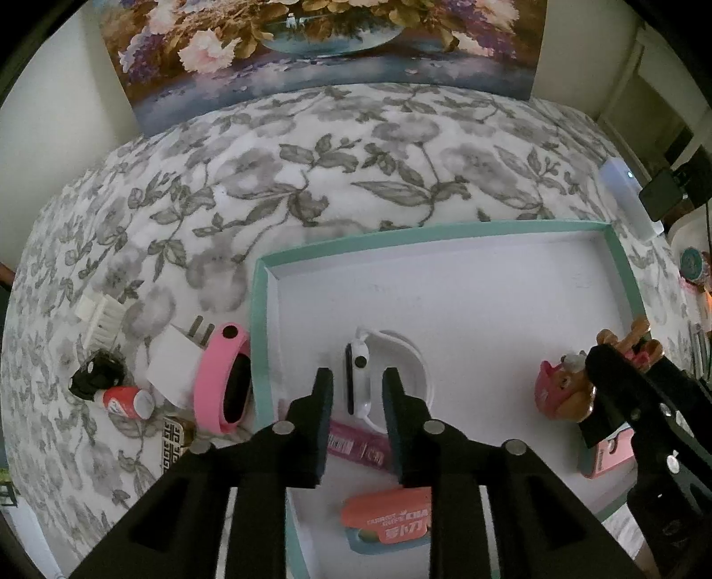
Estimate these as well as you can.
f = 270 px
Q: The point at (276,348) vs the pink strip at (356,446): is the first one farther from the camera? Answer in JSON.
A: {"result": true}
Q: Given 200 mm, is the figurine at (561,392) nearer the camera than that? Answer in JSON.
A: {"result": true}
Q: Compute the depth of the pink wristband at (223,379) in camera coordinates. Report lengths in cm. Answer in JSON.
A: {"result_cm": 11.7}
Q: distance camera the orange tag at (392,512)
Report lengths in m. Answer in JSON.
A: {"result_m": 0.111}
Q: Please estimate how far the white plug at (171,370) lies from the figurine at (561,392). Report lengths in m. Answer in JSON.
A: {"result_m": 0.223}
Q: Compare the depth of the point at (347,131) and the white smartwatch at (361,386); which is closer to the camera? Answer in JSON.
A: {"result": "white smartwatch at (361,386)"}
